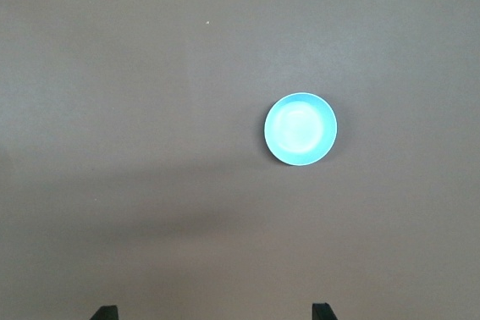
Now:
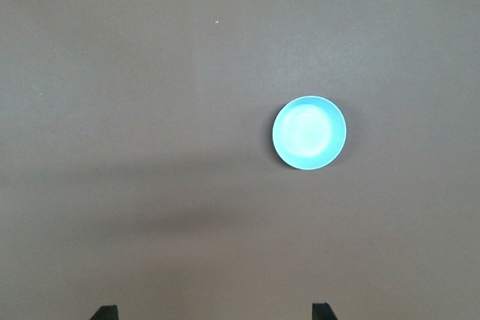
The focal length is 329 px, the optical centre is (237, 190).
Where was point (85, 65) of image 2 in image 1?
[80, 68]
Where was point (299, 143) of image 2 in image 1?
[291, 140]
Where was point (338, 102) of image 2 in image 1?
[328, 99]
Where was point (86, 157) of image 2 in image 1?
[83, 158]
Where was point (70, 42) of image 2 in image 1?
[65, 46]
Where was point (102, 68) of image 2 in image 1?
[97, 70]
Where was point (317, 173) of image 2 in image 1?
[310, 169]
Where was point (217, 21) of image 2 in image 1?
[207, 22]
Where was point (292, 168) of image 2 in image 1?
[285, 164]
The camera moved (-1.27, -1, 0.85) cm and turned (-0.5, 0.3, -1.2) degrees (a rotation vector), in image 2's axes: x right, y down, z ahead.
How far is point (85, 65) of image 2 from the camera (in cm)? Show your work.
Match in image 1: (80, 68)
Lens distortion: small
Without the rotation = (80, 68) rotated by (0.5, -0.3, 1.2) degrees = (80, 61)
Disparity in x = 80 − 85 = -5 px, too small to triangulate
Depth ≈ 56.3 cm
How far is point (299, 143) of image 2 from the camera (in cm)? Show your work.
Match in image 1: (291, 140)
Lens distortion: small
Without the rotation = (291, 140) rotated by (0.5, -0.3, 1.2) degrees = (290, 138)
Disparity in x = 290 − 299 = -9 px, too small to triangulate
Depth ≈ 57.4 cm
